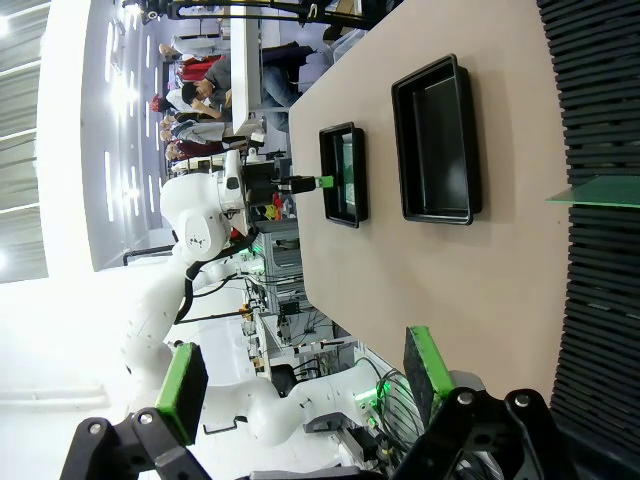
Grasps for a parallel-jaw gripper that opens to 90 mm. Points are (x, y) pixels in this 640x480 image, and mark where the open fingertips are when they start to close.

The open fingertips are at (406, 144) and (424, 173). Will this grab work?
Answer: No

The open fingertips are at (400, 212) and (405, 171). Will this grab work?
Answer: No

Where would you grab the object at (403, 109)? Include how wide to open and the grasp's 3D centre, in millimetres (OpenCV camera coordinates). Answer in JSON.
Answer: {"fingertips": [[432, 237], [441, 192]], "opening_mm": 64, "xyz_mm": [150, -41, 453]}

